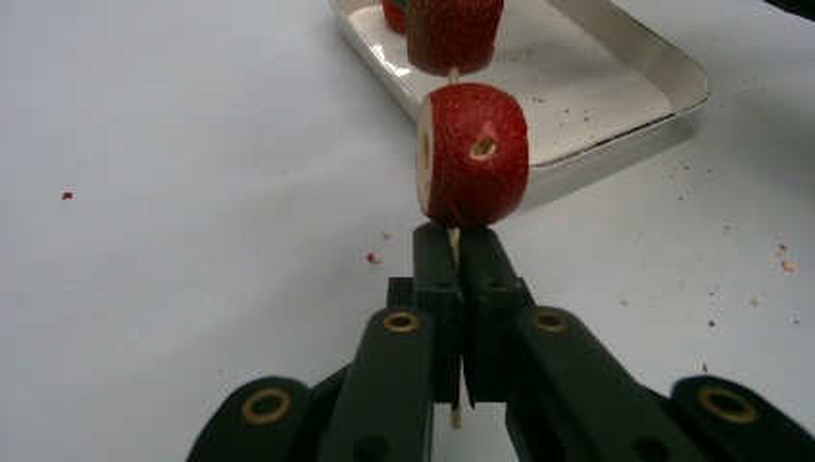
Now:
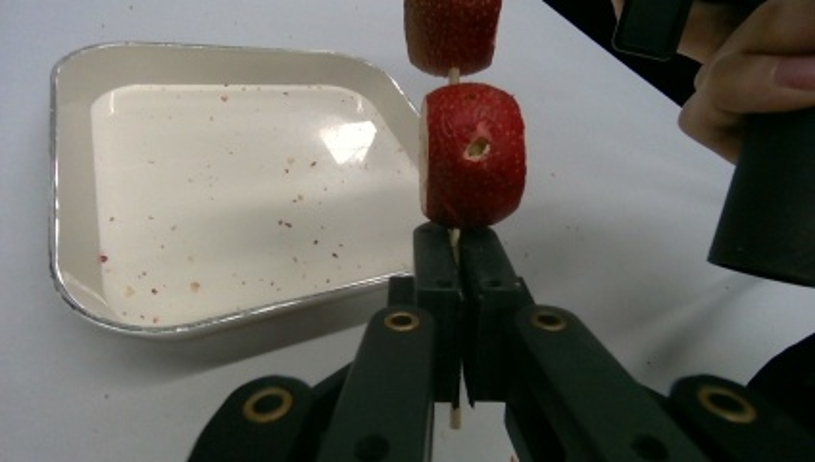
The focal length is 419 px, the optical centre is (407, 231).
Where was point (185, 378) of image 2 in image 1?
[534, 210]
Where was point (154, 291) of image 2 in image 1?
hidden
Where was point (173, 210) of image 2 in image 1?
hidden
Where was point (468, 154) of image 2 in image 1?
moved
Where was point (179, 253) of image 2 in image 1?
hidden
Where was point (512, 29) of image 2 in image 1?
out of view
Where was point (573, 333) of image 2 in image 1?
on the gripper
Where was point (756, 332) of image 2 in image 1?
out of view
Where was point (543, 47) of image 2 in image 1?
out of view
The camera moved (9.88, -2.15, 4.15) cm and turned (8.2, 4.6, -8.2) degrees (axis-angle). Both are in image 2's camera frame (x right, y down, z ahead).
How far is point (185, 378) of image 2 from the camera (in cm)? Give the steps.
Match in image 1: (534, 210)
Lens distortion: small
Corrected for the turn = (534, 210) rotated by (-8.2, -4.6, 8.2) degrees = (496, 285)
Parallax in x = 496 - 185 = 311 px
Pixels from centre = 496 - 407 = 89 px
Depth = (focal length · move right - pixels from centre · move ahead) / parallax = (419 · 9.88 - 89 · 4.15) / 311 = (4139.72 - 369.35) / 311 = 3770.37 / 311 = 12.1 cm
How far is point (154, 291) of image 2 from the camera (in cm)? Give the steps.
Match in image 1: hidden, so can't triangulate
Depth ≈ 13.2 cm
